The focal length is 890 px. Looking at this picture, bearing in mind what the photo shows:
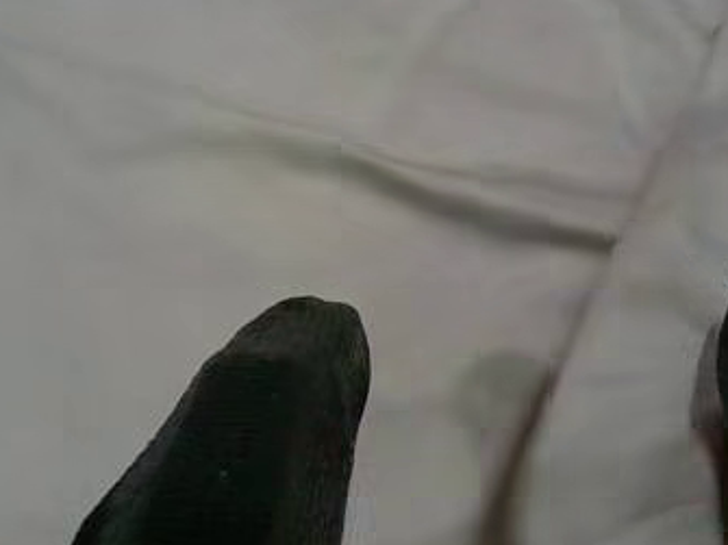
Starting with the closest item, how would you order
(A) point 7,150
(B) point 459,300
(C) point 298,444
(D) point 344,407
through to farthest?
(C) point 298,444
(D) point 344,407
(B) point 459,300
(A) point 7,150

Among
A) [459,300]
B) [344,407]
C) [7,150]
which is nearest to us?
[344,407]

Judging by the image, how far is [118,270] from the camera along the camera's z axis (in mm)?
137

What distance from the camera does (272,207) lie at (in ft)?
0.459

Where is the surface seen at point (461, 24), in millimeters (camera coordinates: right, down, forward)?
(17, -43, 152)

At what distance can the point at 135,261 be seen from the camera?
0.450 ft

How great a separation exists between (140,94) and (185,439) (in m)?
0.093

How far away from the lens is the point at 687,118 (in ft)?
0.426

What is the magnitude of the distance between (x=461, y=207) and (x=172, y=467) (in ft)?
0.242

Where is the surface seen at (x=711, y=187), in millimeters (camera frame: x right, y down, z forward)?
(49, -12, 119)

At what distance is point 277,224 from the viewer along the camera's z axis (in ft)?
0.453

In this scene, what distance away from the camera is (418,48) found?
151 millimetres

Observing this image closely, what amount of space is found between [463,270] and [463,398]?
21 mm

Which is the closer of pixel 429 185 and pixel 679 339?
pixel 679 339

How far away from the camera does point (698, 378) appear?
0.107 metres

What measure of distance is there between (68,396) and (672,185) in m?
0.089

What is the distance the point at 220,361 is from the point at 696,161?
0.078m

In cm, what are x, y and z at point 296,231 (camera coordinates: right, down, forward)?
(-1.0, -0.6, 13.7)

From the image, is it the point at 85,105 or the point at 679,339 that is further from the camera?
the point at 85,105

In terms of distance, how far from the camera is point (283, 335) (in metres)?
0.091

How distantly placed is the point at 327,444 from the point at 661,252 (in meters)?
0.057

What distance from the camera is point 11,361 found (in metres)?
0.131

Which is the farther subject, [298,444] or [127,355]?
[127,355]
